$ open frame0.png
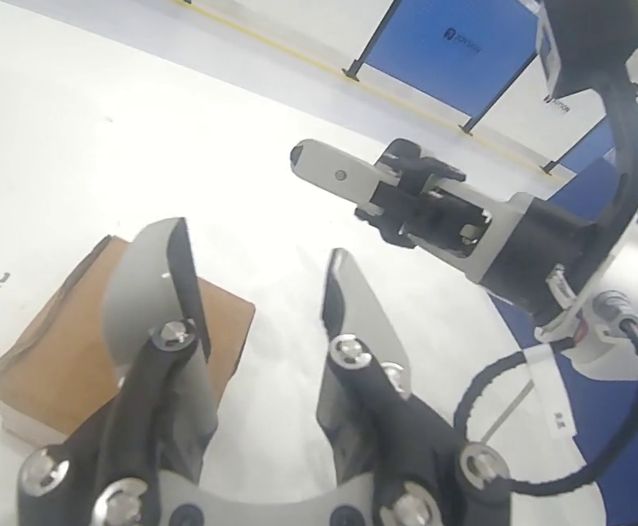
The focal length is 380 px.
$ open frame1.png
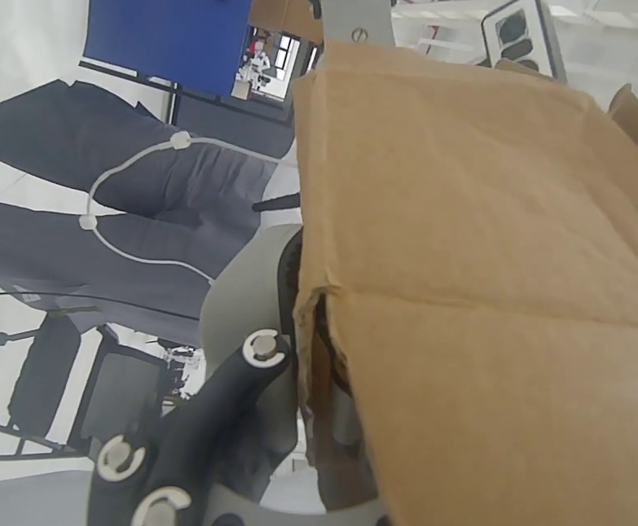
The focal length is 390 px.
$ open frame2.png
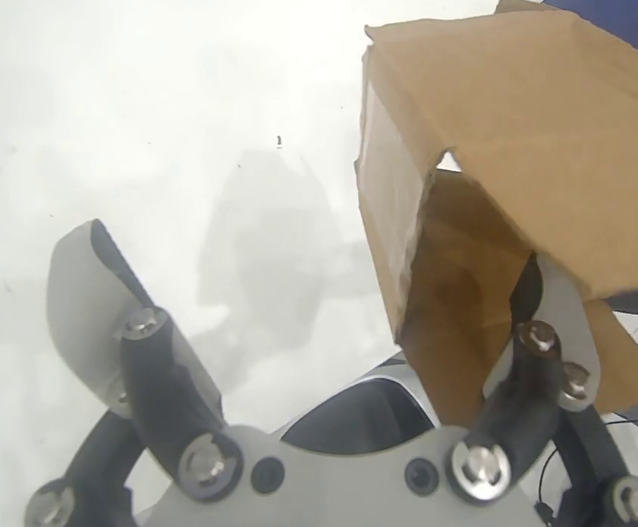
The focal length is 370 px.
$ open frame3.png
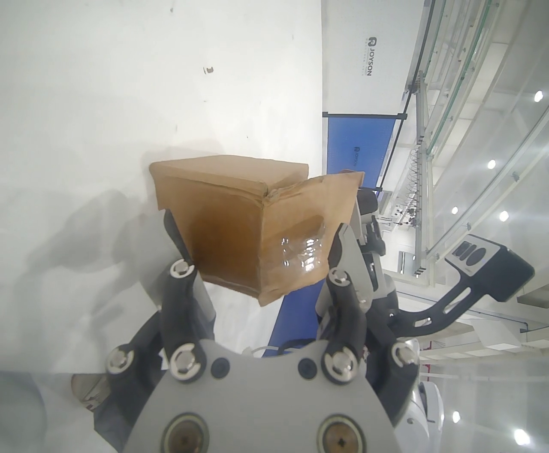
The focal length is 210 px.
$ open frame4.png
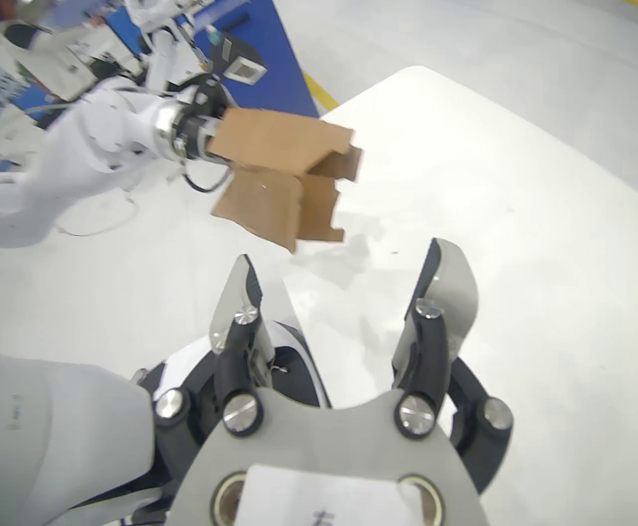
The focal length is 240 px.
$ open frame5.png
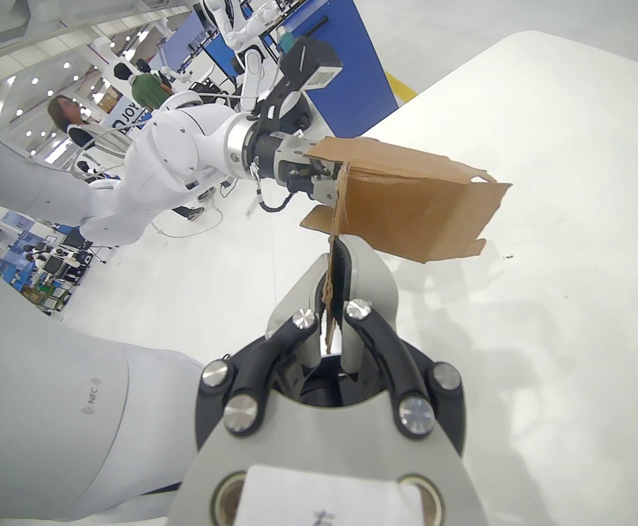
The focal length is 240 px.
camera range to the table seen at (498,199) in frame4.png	423 mm
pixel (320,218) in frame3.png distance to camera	129 mm
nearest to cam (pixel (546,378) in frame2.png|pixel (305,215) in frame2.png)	pixel (546,378) in frame2.png
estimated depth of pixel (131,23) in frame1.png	530 mm
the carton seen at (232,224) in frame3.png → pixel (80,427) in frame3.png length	155 mm
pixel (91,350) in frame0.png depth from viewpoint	137 mm
